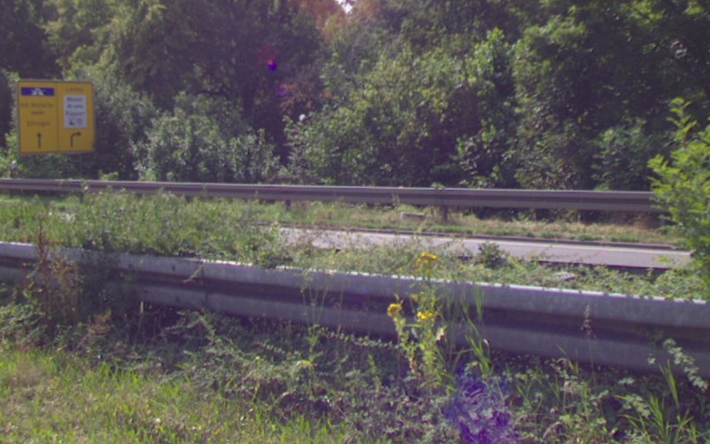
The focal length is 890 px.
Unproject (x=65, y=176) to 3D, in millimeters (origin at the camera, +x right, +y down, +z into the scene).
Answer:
(-9107, -1413, 27494)

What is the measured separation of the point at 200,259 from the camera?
17.3ft

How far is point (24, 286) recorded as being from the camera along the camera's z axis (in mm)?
5766

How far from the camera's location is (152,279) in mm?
5473

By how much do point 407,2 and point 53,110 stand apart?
23.0m

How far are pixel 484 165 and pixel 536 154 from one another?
4.09 ft

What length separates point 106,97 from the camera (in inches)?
1173

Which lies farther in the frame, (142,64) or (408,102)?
(142,64)

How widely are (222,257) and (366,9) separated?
165 feet

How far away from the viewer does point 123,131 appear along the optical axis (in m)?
29.7

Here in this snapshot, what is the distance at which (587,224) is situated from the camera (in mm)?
17396

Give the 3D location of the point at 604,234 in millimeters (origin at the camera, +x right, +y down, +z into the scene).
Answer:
(4078, 170, 14953)

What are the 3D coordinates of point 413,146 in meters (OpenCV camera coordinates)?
(1.43, -1.82, 22.03)

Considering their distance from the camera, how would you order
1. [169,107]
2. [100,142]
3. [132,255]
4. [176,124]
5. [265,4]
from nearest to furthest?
1. [132,255]
2. [176,124]
3. [100,142]
4. [169,107]
5. [265,4]

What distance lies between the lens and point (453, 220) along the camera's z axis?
1694 centimetres

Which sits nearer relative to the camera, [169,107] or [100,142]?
[100,142]

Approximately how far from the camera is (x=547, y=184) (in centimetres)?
1818

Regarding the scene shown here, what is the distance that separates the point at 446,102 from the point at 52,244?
17.2 m

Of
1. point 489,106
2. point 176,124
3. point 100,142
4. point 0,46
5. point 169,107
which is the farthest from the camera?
point 0,46

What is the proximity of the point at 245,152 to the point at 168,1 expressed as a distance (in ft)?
32.5

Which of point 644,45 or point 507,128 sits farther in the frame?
point 507,128

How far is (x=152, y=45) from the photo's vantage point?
35.3 meters

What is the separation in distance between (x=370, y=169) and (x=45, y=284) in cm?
1707
